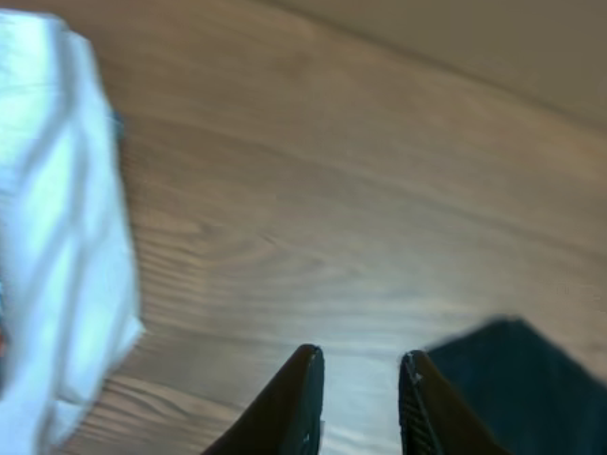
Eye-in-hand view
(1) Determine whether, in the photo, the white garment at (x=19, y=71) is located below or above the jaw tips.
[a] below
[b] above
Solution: [b]
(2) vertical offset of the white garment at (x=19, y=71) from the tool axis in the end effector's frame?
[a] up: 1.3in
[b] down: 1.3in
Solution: [a]
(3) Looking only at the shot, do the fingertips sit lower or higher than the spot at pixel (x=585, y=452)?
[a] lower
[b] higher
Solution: [b]
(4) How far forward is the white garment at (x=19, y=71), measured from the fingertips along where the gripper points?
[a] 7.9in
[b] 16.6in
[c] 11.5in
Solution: [a]
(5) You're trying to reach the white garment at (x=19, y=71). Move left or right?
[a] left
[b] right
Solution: [a]
